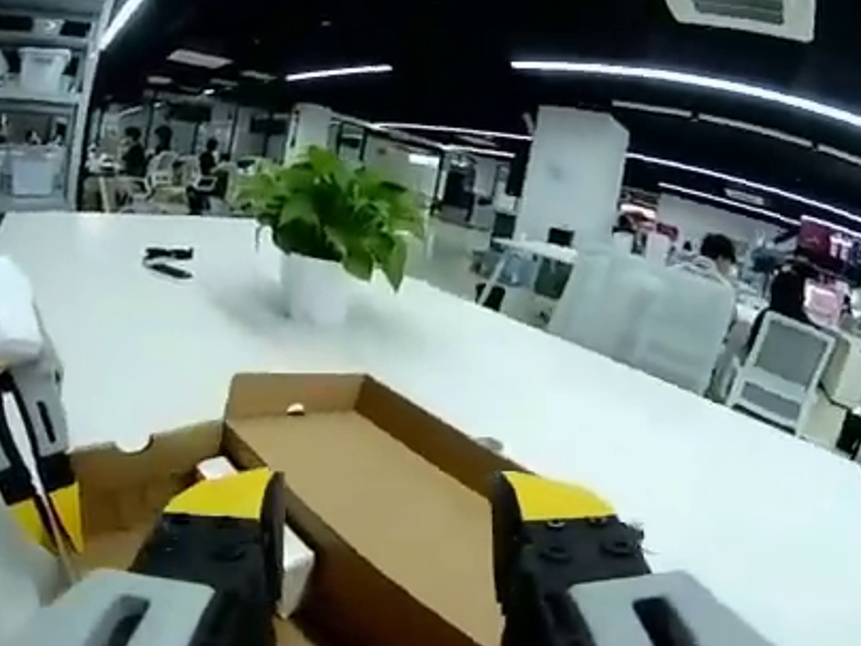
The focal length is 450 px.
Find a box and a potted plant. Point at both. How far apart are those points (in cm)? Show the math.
Box: at (405, 563), depth: about 22.2 cm
Potted plant: at (339, 222), depth: about 78.7 cm
Difference in the image plane: about 27.2 cm
Depth difference = 78.7 - 22.2 = 56.5 cm
Straight-line distance = sqrt(difference in the image plane^2 + depth difference^2) = sqrt(27.2^2 + 56.5^2) = 62.7 cm
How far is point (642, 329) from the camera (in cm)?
98.2
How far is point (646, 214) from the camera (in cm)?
480.9
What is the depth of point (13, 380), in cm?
20.2
